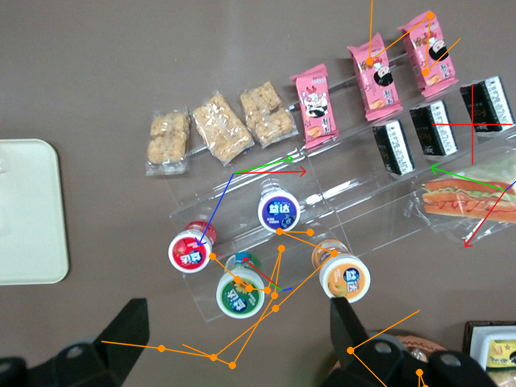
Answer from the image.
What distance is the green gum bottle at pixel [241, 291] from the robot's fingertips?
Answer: Approximately 0.201m.
